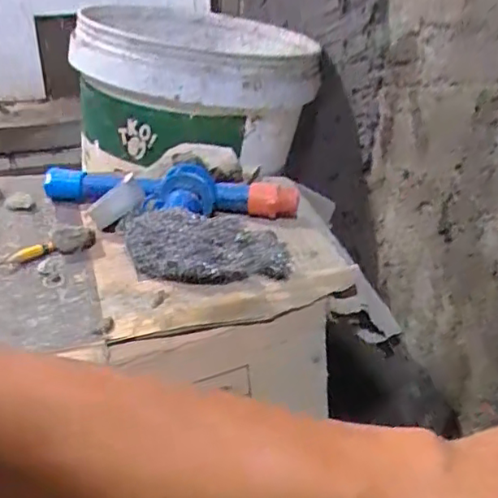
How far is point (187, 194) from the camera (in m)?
0.447
